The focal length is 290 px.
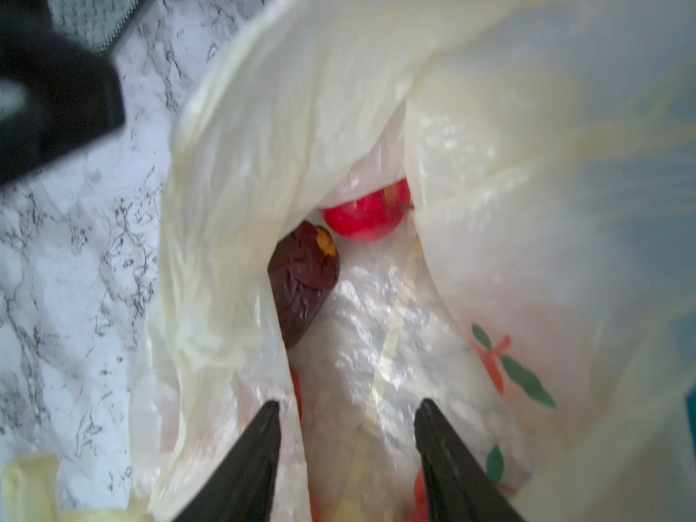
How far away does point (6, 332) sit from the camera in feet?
0.795

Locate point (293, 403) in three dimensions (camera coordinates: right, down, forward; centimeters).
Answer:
(-2.6, 6.5, 14.4)

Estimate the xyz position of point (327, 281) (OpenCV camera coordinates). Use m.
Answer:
(-0.012, 0.011, 0.172)

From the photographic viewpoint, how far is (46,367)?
233 mm

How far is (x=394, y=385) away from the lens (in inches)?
7.74

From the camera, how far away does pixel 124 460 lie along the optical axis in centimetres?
21.5

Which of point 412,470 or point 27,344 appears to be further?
point 27,344

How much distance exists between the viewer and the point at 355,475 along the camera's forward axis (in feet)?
0.626

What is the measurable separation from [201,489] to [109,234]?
0.829ft

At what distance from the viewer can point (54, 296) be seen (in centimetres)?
24.1

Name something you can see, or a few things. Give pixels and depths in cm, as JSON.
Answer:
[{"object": "dark purple wrinkled fruit", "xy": [301, 276], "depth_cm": 16.1}, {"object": "apple", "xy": [365, 212], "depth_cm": 16.1}]

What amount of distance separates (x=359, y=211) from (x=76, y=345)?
0.811 feet

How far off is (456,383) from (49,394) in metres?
0.306

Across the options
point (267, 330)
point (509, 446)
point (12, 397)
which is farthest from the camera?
point (12, 397)

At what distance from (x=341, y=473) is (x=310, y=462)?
0.021 m

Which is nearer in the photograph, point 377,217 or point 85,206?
point 377,217

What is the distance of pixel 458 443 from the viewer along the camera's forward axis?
0.243 ft

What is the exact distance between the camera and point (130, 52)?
261mm
